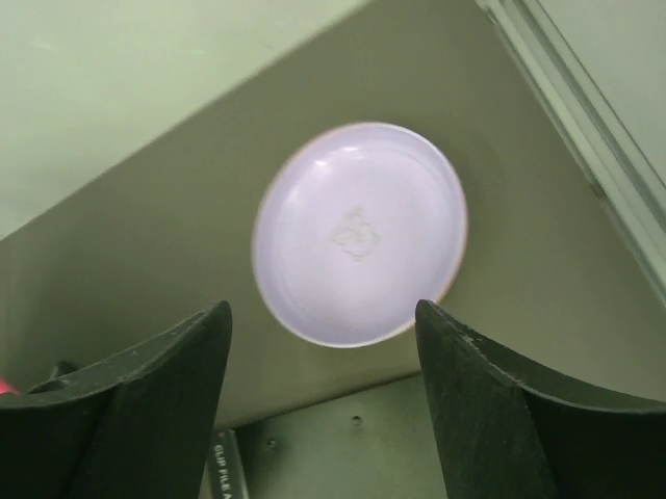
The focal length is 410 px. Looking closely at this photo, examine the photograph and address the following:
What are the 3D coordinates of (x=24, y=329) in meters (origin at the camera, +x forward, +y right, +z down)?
(0.559, -0.428, 0.106)

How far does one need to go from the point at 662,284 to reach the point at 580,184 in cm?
9.3

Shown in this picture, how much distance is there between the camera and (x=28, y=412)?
4.9cm

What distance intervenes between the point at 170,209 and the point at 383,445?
35.8 centimetres

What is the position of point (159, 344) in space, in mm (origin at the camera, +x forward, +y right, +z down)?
(99, -42, 22)

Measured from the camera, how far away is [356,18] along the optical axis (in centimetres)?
44.2

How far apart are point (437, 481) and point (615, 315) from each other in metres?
0.185

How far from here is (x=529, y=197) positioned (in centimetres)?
33.7

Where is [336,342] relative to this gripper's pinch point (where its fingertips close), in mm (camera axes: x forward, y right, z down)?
(188, 7, 54)

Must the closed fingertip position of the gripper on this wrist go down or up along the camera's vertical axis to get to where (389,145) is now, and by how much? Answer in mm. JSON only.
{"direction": "up", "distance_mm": 117}

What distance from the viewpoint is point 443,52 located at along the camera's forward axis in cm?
39.3

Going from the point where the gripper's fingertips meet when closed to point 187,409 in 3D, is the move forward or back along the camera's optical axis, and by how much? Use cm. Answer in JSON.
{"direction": "back", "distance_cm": 4.7}

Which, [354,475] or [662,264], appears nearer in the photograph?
[662,264]

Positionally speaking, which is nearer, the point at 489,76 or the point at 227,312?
the point at 227,312

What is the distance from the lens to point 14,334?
1.855 ft

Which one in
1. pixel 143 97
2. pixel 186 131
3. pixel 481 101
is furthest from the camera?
pixel 186 131

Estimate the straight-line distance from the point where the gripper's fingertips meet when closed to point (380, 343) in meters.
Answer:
0.226

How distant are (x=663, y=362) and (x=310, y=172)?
317 millimetres

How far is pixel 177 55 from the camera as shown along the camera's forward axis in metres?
0.431

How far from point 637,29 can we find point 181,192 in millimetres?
452

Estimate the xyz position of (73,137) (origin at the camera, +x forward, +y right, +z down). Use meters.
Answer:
(0.489, -0.314, -0.140)

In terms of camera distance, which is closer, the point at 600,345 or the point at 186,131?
the point at 600,345

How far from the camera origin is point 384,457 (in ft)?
1.102

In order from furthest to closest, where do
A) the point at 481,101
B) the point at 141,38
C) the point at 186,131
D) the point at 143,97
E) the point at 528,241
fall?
the point at 186,131 > the point at 143,97 > the point at 141,38 > the point at 481,101 > the point at 528,241

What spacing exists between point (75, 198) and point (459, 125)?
523 mm

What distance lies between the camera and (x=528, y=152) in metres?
0.344

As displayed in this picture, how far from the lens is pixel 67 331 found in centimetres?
52.5
